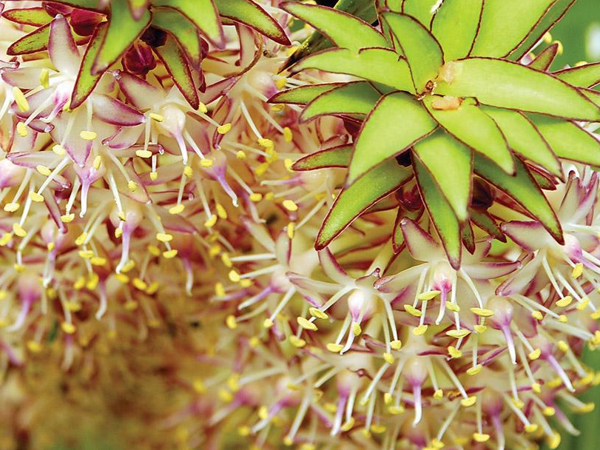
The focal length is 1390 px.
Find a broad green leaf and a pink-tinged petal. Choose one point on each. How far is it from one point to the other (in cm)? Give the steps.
Broad green leaf: at (516, 88), depth ≈ 27.2 cm
Pink-tinged petal: at (63, 47), depth ≈ 28.0 cm
Difference across the image ≈ 9.0 cm
Depth difference = 28.0 − 27.2 = 0.8 cm
Straight-line distance = √(difference across the image² + depth difference²) = √(9.0² + 0.8²) = 9.0 cm
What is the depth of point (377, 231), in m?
0.309
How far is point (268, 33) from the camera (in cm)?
28.3
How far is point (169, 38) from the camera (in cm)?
28.6
